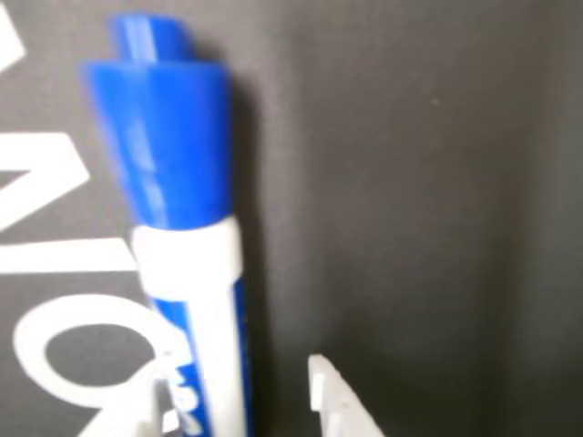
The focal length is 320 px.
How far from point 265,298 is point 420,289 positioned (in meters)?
0.038

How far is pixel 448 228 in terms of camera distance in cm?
7.2

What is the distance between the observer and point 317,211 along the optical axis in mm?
67

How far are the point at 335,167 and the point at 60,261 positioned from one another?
6.0 cm

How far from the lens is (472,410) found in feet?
0.336

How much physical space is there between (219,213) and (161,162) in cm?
1.2

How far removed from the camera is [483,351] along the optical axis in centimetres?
9.1

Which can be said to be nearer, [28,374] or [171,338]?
[171,338]

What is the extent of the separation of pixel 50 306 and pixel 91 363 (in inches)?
0.74

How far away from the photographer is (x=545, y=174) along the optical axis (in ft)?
0.225

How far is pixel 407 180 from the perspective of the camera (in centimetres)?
6.6

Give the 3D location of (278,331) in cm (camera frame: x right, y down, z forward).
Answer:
(-0.3, 2.8, 8.0)

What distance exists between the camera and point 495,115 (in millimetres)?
62

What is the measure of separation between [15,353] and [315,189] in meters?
0.082

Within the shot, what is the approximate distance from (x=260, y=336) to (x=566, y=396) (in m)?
0.110

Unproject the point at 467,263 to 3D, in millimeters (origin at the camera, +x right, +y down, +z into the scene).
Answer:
(43, 10, 77)

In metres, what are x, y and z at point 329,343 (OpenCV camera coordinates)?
(0.010, 0.032, 0.084)

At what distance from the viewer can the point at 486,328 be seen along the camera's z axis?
0.285 ft

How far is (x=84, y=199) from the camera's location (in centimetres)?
6.1

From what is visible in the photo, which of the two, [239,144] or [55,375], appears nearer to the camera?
[239,144]
